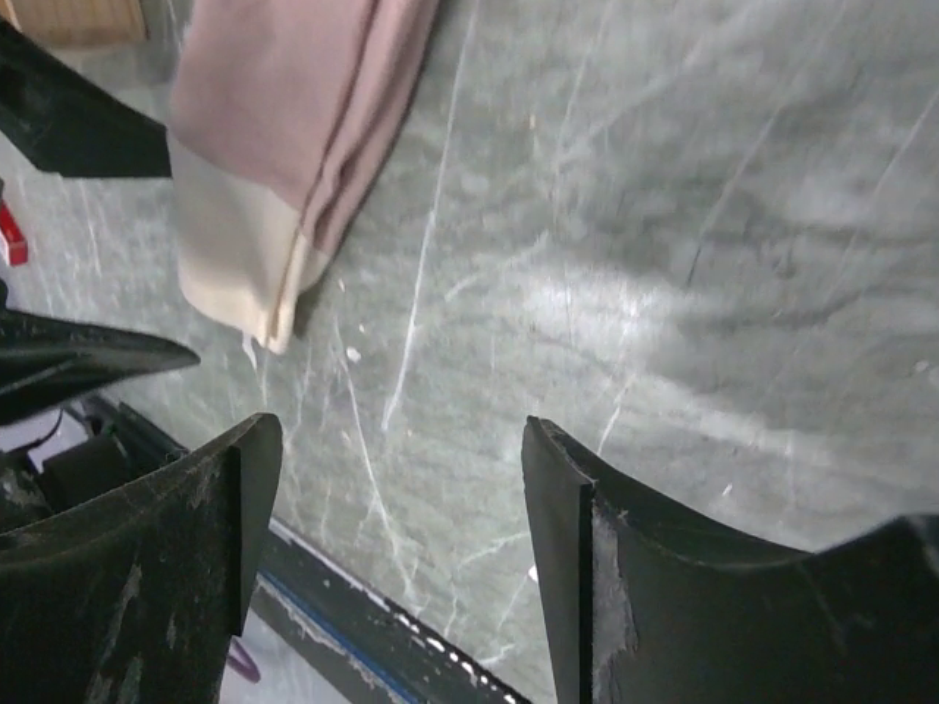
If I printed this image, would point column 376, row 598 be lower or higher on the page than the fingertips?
lower
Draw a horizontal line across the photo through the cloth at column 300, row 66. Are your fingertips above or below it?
below
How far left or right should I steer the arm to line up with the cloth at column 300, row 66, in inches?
1.2 inches to the left
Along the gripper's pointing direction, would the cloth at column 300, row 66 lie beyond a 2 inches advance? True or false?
true
